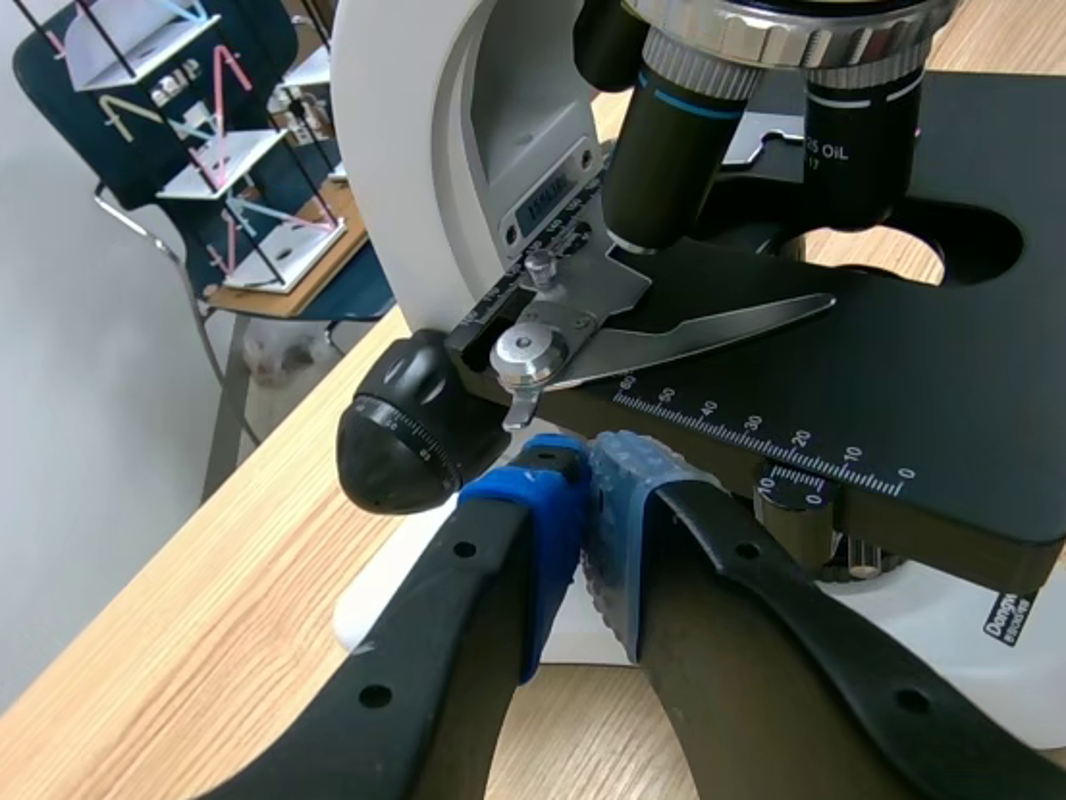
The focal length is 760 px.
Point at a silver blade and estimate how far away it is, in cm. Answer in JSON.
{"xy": [613, 351], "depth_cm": 17.1}
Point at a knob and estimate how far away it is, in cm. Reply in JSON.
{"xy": [417, 434], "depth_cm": 24.5}
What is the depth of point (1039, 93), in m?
0.186
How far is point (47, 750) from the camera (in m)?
0.388
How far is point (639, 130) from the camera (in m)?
0.147
